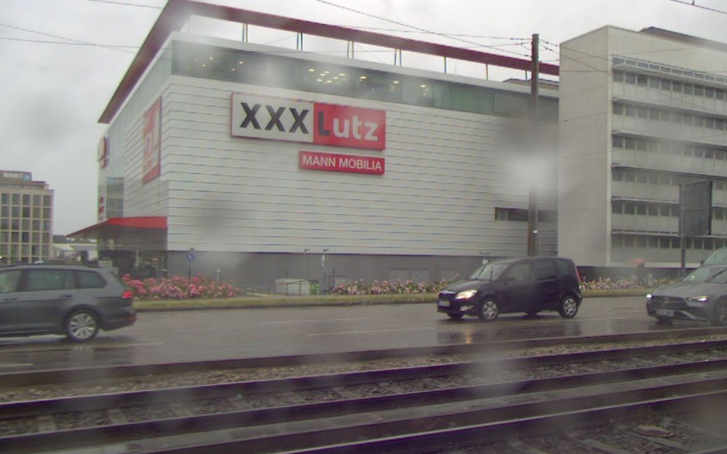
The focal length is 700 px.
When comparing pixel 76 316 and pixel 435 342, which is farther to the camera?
pixel 76 316

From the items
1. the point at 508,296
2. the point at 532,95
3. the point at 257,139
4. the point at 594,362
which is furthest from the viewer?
the point at 257,139

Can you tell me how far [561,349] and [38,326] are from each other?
30.9 feet

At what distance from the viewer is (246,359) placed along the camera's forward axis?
9863 millimetres

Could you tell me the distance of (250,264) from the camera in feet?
243

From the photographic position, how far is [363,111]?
3140 inches

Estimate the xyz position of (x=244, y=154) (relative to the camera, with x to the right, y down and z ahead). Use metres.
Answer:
(-12.54, -7.32, 74.02)

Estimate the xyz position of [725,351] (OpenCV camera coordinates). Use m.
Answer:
(6.20, 2.04, 11.81)

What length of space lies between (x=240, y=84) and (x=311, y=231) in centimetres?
1689

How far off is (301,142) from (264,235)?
421 inches

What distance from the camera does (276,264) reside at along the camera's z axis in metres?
75.5

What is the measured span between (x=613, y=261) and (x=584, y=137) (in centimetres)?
1341

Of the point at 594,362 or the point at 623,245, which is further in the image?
the point at 623,245

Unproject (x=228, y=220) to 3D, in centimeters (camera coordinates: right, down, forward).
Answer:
(-1412, -69, 7316)

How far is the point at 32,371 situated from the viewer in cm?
1275

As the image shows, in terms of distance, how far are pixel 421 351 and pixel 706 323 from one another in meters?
7.06

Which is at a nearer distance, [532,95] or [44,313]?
[44,313]

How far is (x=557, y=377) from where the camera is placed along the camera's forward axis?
882cm

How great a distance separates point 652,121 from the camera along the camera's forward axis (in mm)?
77192

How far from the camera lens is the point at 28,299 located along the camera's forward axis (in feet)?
41.9

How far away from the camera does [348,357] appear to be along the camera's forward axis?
10.5 metres

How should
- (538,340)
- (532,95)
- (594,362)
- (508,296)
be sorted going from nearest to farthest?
(594,362)
(538,340)
(508,296)
(532,95)

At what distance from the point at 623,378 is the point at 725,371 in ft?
4.22
